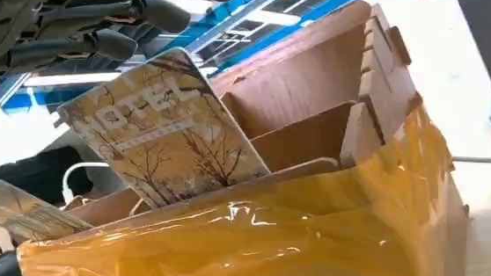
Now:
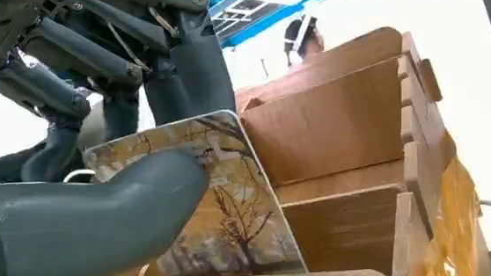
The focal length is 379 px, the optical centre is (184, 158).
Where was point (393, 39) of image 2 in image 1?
[363, 9]
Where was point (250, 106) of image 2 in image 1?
[236, 82]
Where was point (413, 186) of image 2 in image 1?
[365, 99]
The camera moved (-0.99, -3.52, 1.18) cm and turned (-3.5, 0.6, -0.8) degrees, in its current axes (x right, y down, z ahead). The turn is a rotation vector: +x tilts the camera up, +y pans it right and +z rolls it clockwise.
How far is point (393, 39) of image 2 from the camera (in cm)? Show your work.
Match in image 1: (363, 9)
Lens distortion: small
With the camera's turn undone = (363, 9) rotated by (3.5, -0.6, 0.8) degrees = (365, -15)
Parallax in y = -15 - 39 = -54 px
Pixels from centre = -15 - 158 = -173 px
Depth = (focal length * move down - pixels from centre * move ahead) / parallax = (379 * (-3.52) - (-173) * 1.18) / (-54) = (-1334.08 - (-204.14)) / (-54) = -1129.94 / (-54) = 20.9 cm
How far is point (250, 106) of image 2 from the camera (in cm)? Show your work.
Match in image 1: (236, 82)
Lens distortion: small
With the camera's turn undone = (236, 82) rotated by (3.5, -0.6, 0.8) degrees = (234, 58)
Parallax in y = 58 - 106 = -48 px
Pixels from centre = 58 - 158 = -100 px
Depth = (focal length * move down - pixels from centre * move ahead) / parallax = (379 * (-3.52) - (-100) * 1.18) / (-48) = (-1334.08 - (-118)) / (-48) = -1216.08 / (-48) = 25.3 cm
